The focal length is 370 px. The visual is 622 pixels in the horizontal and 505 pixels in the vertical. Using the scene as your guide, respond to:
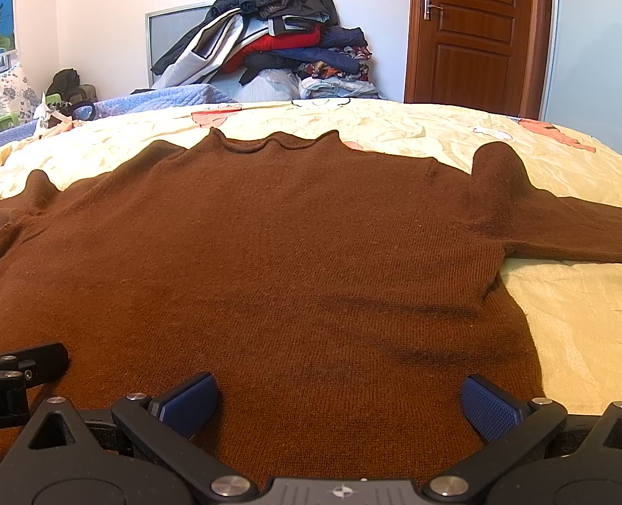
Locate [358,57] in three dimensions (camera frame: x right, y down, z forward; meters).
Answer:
(0.260, -1.194, 2.027)

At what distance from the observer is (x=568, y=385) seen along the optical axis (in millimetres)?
139

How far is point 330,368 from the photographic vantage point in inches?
6.45

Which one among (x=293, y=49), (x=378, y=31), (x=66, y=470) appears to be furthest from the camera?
(x=378, y=31)

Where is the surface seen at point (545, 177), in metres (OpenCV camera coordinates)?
(0.264, -0.093, 0.359)

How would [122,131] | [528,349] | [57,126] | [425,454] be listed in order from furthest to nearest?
[57,126] > [122,131] > [528,349] > [425,454]

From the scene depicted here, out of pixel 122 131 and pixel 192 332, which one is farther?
pixel 122 131

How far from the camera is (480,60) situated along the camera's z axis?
2.16 m

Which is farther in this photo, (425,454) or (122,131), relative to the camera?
(122,131)

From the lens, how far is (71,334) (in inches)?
7.42

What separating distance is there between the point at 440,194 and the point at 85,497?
12.92 inches

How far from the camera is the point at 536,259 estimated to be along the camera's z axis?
22.8 cm

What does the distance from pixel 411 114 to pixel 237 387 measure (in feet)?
1.82

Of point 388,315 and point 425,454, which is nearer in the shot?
point 425,454

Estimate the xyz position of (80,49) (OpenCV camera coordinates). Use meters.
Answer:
(-1.886, -1.688, 2.251)

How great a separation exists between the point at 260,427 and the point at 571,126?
1.40 m

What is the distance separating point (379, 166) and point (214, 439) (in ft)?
1.01

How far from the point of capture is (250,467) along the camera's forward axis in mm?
124

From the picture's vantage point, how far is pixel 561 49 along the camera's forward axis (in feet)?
3.30

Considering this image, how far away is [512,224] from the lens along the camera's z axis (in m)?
0.27

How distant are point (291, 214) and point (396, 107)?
1.466 ft

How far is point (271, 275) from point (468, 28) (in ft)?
8.63

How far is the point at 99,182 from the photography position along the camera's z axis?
1.187ft
